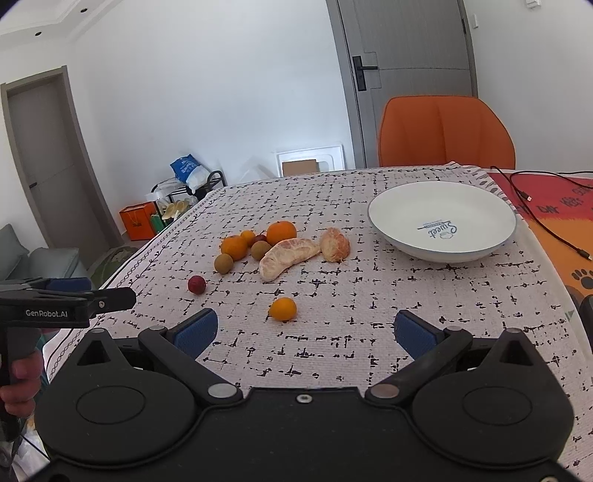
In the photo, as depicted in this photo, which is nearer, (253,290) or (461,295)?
(461,295)

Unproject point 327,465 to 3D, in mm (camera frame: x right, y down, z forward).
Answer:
(4, 38, 36)

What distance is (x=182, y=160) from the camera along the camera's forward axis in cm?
191.7

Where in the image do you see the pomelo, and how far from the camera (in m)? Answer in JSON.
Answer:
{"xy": [287, 256], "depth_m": 0.355}

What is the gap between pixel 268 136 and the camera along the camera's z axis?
184.1 centimetres

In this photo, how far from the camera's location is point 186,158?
1.980 m

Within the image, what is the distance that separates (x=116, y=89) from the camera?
5.780 ft

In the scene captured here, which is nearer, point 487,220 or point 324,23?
point 487,220

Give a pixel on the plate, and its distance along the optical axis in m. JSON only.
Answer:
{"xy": [441, 221], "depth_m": 0.368}

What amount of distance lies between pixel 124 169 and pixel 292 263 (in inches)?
104.50

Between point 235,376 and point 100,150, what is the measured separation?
2947 millimetres

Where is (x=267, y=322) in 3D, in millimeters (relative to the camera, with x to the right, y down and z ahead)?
(-39, 80, 277)

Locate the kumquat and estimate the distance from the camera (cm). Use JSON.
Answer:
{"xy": [283, 308], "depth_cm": 26.9}

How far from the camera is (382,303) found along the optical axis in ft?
0.882

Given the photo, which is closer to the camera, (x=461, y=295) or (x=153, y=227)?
(x=461, y=295)

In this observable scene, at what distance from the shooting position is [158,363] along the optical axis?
0.068 m

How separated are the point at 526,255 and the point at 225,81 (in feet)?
6.597

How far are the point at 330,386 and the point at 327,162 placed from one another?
5.814 ft

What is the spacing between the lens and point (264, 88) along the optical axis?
1.655 meters

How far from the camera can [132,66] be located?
164.1 cm
